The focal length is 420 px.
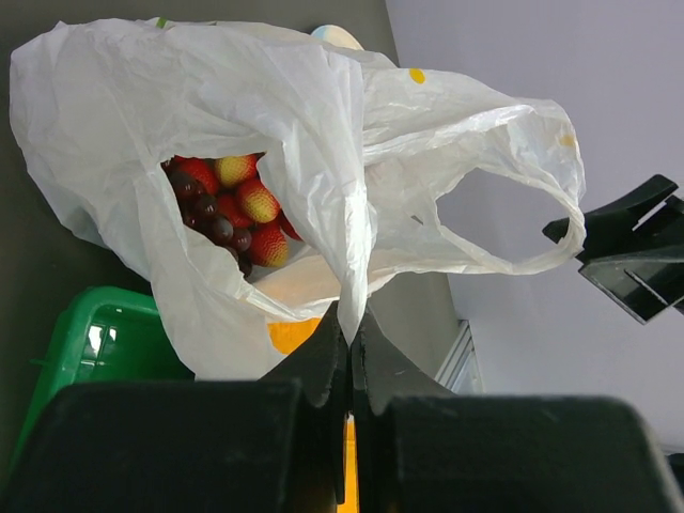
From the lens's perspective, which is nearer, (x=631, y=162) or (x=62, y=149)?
(x=62, y=149)

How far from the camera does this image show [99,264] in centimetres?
30.7

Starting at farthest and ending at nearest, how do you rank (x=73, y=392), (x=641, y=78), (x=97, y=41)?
1. (x=641, y=78)
2. (x=97, y=41)
3. (x=73, y=392)

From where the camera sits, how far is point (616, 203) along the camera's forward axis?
375 mm

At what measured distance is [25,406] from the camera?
26.3 centimetres

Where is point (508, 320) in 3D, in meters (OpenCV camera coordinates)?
(0.340, 0.133, 0.879)

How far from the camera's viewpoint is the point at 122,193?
250 mm

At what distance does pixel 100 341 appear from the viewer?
0.986ft

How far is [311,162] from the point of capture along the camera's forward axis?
0.124 metres

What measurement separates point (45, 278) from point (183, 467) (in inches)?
12.30

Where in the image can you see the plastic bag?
[267, 96]

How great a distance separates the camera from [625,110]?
0.644m

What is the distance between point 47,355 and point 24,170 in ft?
0.401

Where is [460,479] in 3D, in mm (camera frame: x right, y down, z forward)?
(8, 16, 30)

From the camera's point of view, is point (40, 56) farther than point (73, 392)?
Yes

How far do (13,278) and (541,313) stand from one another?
2.747 ft

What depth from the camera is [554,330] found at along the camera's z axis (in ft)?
2.741

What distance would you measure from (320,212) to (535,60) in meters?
0.712
